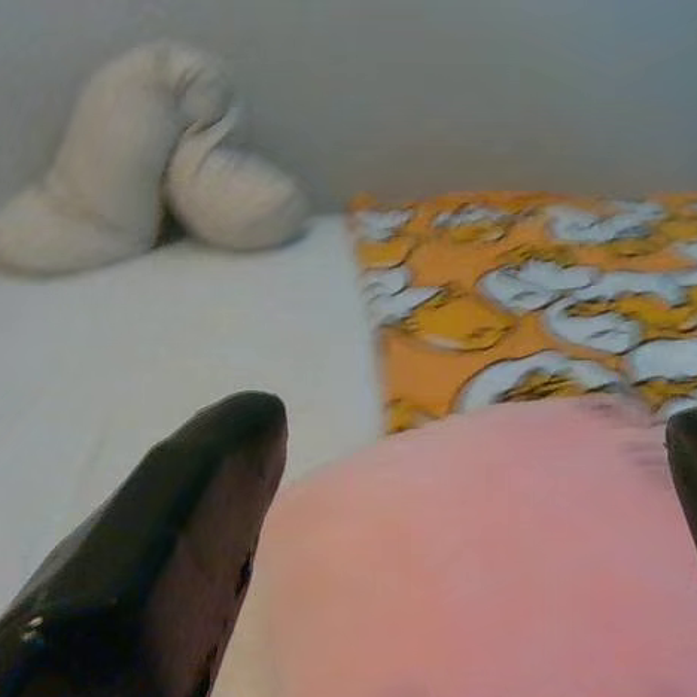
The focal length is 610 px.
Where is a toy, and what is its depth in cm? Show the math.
Pixel: (134, 157)
Endpoints: (124, 54), (148, 249)
Size in pixels = sqrt((148 - 124)**2 + (249 - 54)**2) = 196 px
Real size ~ 27.6 cm
Distance = focal length * real size / size in pixels = 610 * 27.6 / 196 = 85.9 cm
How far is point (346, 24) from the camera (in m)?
0.95
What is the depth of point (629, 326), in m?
0.69
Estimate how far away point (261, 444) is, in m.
0.09
